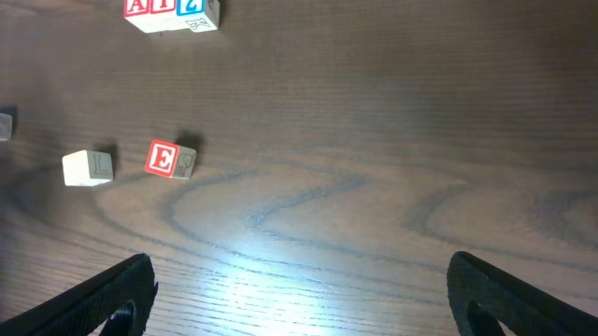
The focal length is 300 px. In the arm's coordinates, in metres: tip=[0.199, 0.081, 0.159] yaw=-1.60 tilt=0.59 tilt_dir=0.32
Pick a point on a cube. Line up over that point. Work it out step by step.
Cube: pixel (156, 15)
Going straight down, the gripper lands at: (342, 231)
Gap right in the image ≈ -0.172 m
Gap up in the image ≈ 0.204 m
Image right, in the arm's axes = (cos(yaw), sin(yaw)) = (cos(-1.60), sin(-1.60)) = (-0.029, -1.000)
Image up, in the arm's axes = (-sin(yaw), cos(yaw)) = (1.000, -0.029)
Move = gap right * image right + gap up * image up = -0.172 * (-0.029, -1.000) + 0.204 * (1.000, -0.029) = (0.209, 0.166) m
Target = tip + move = (0.199, 0.081) + (0.209, 0.166) = (0.408, 0.247) m
Distance to move = sqrt(0.209^2 + 0.166^2) = 0.267 m
Lined up already (within 0.02 m)? 0.267 >= 0.02, so no
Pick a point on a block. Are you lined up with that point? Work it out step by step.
Block: pixel (86, 163)
Going straight down, the gripper lands at: (342, 231)
Gap right in the image ≈ -0.242 m
Gap up in the image ≈ 0.061 m
Image right, in the arm's axes = (cos(yaw), sin(yaw)) = (cos(-1.60), sin(-1.60)) = (-0.029, -1.000)
Image up, in the arm's axes = (-sin(yaw), cos(yaw)) = (1.000, -0.029)
Move = gap right * image right + gap up * image up = -0.242 * (-0.029, -1.000) + 0.061 * (1.000, -0.029) = (0.068, 0.240) m
Target = tip + move = (0.199, 0.081) + (0.068, 0.240) = (0.267, 0.321) m
Distance to move = sqrt(0.068^2 + 0.240^2) = 0.249 m
Lined up (within 0.02 m)? 0.249 >= 0.02, so no
